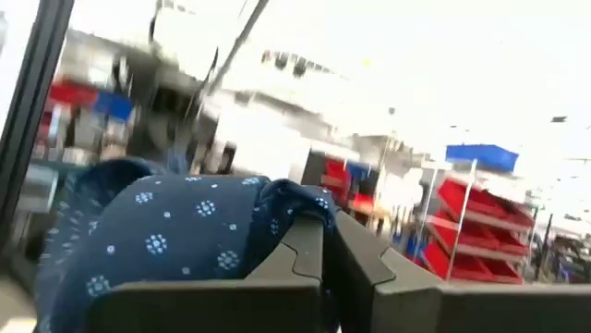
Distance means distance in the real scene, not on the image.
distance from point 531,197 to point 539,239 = 0.4m.
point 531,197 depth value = 3.2m.
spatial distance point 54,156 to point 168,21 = 2.4m.
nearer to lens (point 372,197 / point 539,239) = Point 539,239.
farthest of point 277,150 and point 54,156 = Point 277,150.
